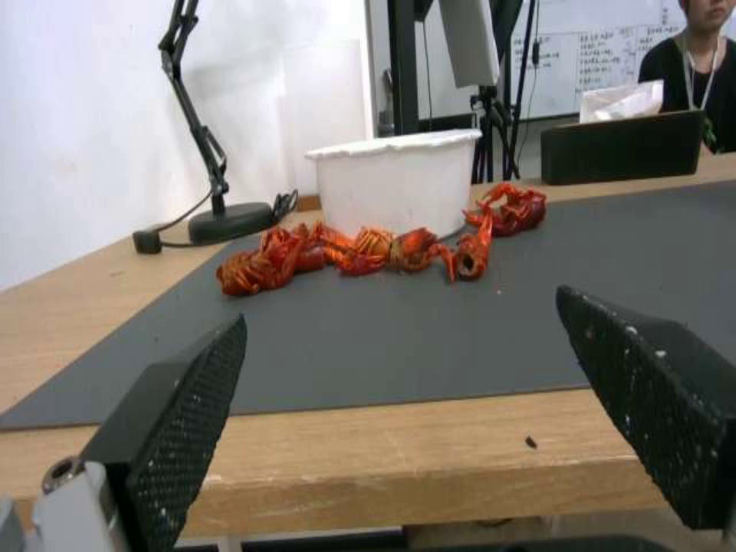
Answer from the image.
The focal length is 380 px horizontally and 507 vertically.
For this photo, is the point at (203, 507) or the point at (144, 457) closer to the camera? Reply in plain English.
That would be the point at (144, 457).
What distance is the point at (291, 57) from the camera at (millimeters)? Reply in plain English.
Estimated at 691 mm.
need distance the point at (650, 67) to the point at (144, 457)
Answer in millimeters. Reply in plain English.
The distance is about 2240 mm.
